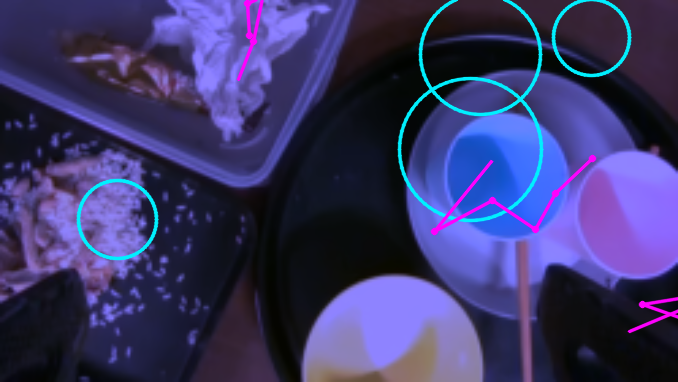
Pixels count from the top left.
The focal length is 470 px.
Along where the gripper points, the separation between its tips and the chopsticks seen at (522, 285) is 188 mm.
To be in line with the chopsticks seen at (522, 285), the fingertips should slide 153 mm right.
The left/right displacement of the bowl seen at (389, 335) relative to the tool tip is 54 mm right.
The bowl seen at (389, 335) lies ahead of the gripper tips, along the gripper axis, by 173 mm.
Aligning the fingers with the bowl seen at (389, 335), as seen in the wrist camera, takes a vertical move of 220 mm down.
